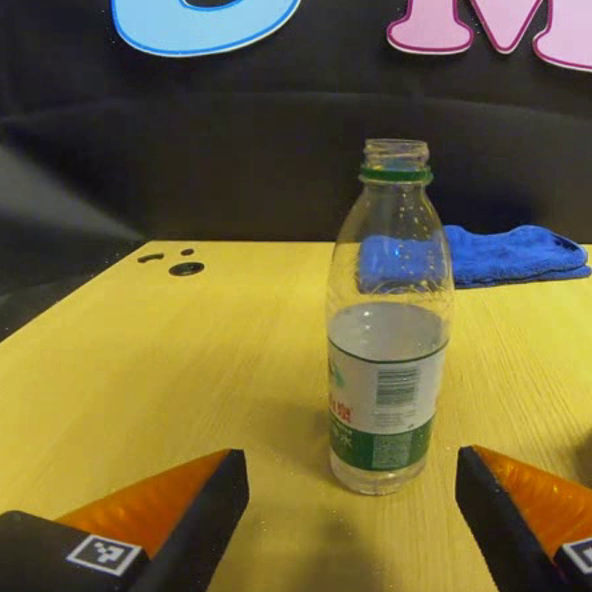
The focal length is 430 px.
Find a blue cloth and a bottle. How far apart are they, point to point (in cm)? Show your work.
Blue cloth: pixel (526, 255), depth ≈ 55.6 cm
Bottle: pixel (388, 278), depth ≈ 17.7 cm
Offset in the image plane ≈ 24.1 cm
Depth offset = 55.6 − 17.7 = 37.9 cm
Straight-line distance = √(offset in the image plane² + depth offset²) = √(24.1² + 37.9²) = 44.9 cm
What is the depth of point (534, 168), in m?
0.589
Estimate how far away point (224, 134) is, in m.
0.572
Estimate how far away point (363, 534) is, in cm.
19.8
